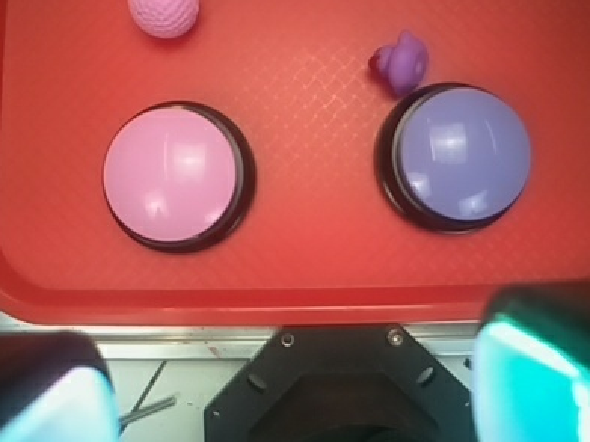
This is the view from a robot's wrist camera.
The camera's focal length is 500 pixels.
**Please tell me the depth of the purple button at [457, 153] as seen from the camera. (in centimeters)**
Approximately 26.1 cm.

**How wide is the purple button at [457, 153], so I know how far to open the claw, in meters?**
Around 0.074 m across.

